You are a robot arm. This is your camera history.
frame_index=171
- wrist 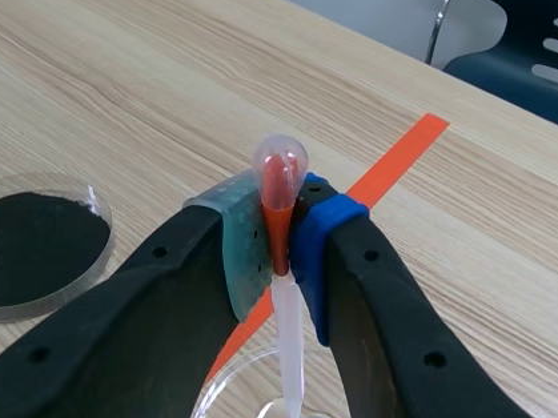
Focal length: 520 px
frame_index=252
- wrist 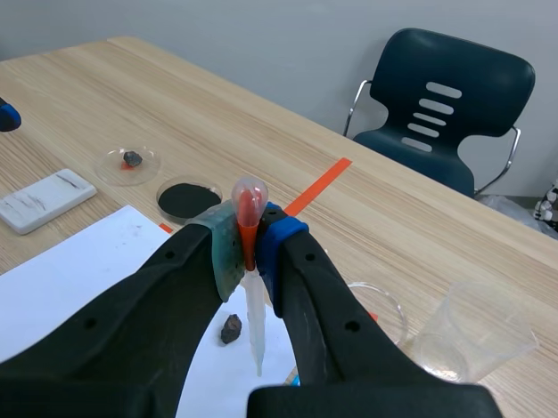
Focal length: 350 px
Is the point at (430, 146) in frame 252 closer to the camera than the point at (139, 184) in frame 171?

no

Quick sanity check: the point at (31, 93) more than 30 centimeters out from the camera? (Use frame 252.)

yes

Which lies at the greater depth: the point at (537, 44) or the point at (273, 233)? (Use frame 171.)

the point at (537, 44)

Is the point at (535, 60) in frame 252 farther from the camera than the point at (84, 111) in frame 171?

yes

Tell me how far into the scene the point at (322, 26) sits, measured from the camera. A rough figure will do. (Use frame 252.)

about 112 centimeters

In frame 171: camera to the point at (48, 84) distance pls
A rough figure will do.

about 39 centimeters

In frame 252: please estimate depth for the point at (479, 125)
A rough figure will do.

about 109 centimeters

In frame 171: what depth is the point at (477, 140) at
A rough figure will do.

about 38 centimeters

